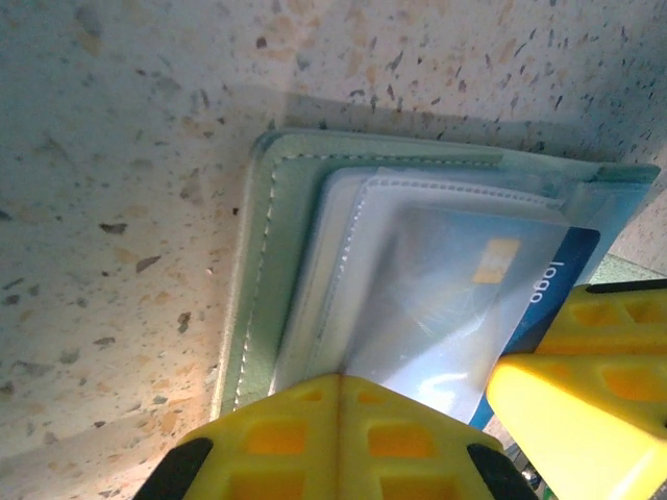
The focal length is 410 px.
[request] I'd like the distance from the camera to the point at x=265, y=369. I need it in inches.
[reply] 3.2 inches, roughly.
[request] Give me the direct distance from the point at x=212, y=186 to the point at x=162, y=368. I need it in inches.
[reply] The distance is about 1.4 inches.
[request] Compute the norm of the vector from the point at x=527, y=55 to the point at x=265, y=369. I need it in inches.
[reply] 3.4 inches or so.
